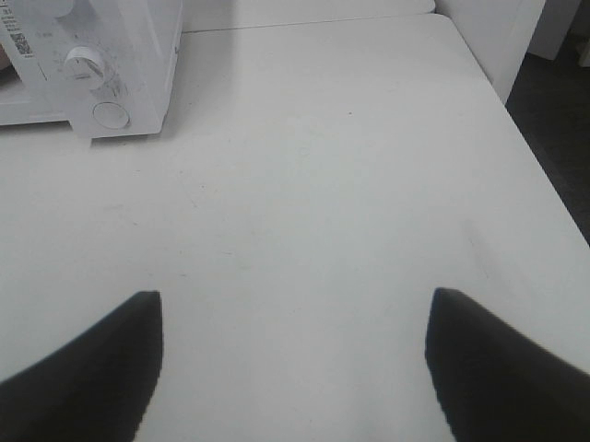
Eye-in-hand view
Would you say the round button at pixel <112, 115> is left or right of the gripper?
That's left.
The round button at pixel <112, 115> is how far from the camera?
49.3 centimeters from the camera.
